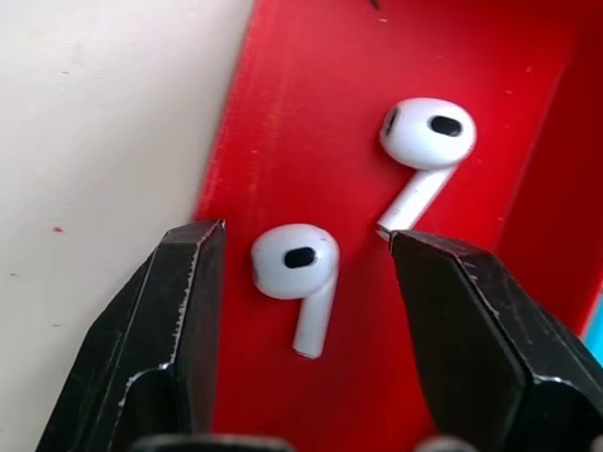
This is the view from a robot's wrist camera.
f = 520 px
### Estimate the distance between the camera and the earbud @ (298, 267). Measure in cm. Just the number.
9.7

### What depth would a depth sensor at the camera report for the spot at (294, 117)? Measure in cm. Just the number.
10.3

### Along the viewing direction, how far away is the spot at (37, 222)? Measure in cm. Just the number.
9.8

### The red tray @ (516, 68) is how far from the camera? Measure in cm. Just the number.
11.1

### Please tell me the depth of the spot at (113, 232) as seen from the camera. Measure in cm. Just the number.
10.2

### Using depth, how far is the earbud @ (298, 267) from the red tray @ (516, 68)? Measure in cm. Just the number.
6.4

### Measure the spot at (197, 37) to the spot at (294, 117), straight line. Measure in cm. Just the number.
2.5

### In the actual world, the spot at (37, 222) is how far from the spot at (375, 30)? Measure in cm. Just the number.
7.7

